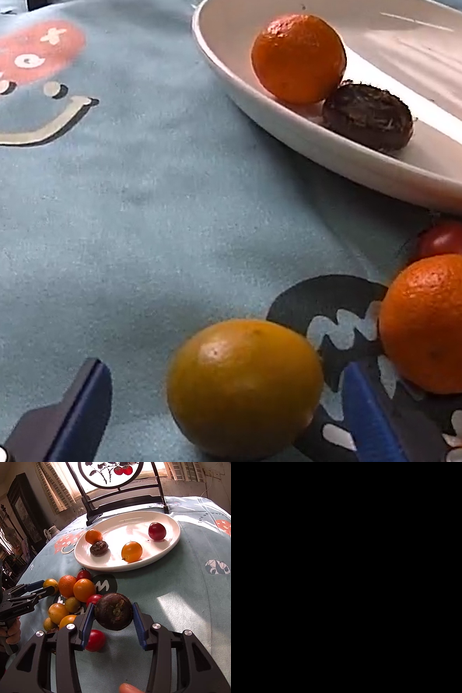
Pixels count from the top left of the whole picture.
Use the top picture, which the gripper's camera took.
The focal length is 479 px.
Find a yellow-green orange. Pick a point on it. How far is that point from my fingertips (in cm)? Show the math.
Where the fingertips would meet: at (224, 367), depth ~ 13.1 cm
Yellow-green orange: at (245, 399), depth ~ 10.8 cm
Forward = object depth - fingertip depth = 10.8 - 13.1 = -2.3 cm
Right of the fingertips ~ 0.5 cm
Down from the fingertips ~ 0.2 cm
Straight-line distance = sqrt(forward**2 + right**2 + down**2) = sqrt((-2.3)**2 + 0.5**2 + 0.2**2) = 2.4 cm
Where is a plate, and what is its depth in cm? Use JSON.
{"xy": [420, 21], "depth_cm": 32.4}
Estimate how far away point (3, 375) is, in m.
0.133
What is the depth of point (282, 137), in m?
0.190
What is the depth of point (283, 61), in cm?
20.6
